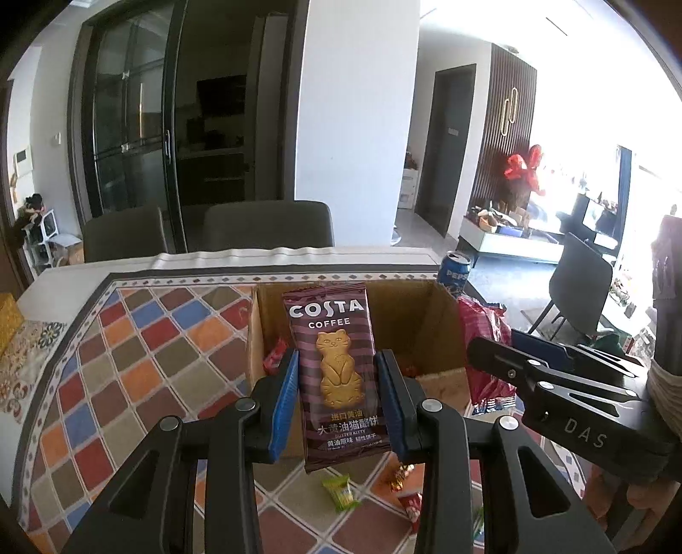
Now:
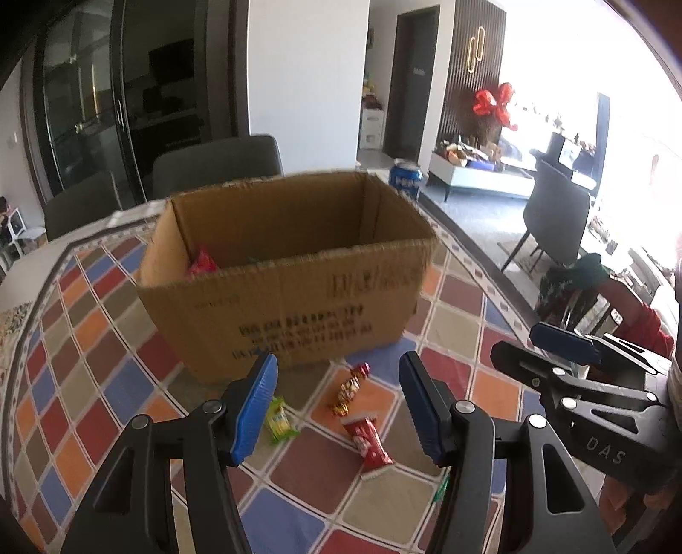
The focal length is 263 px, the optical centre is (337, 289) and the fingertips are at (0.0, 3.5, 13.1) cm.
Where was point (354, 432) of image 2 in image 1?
[408, 503]
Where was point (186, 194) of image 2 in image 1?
[271, 284]
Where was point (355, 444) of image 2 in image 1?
[407, 512]
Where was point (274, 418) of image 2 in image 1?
[342, 492]
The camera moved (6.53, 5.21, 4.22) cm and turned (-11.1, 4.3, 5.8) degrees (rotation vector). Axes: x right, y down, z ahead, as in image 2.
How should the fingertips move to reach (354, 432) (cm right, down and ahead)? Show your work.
In image 1: (408, 503)
Lens distortion: too large to triangulate
Depth by eye: about 21.3 cm
Right of the camera: about 1.6 cm
Down from the camera: about 12.9 cm
From the fingertips = (right, down, depth) - fingertips = (1.6, 12.9, 21.3) - (0.0, 3.5, 13.1) = (1.6, 9.4, 8.2) cm
Would the fingertips close on that exact spot? no
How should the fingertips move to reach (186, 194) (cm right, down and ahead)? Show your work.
In image 1: (271, 284)
Lens distortion: too large to triangulate
Depth by eye: about 23.3 cm
Right of the camera: about -16.0 cm
Down from the camera: about -10.2 cm
From the fingertips = (right, down, depth) - fingertips = (-16.0, -10.2, 23.3) - (0.0, 3.5, 13.1) = (-16.0, -13.7, 10.2) cm
Would the fingertips close on that exact spot? no
